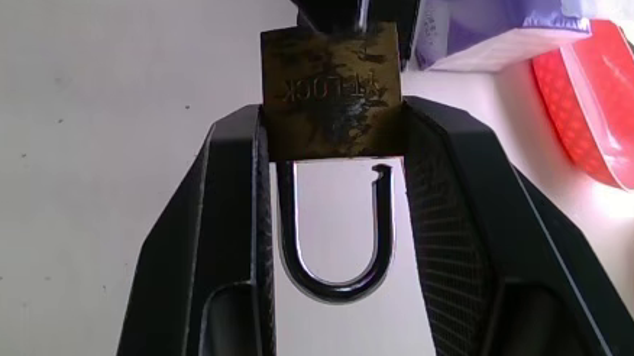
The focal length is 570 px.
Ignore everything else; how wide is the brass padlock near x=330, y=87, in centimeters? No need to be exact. 2
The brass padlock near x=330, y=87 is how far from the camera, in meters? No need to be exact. 0.10
